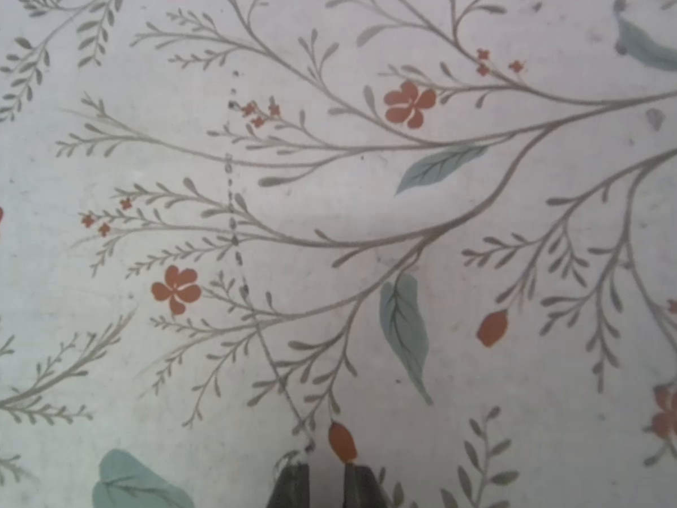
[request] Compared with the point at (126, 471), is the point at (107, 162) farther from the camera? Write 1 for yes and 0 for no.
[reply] 1
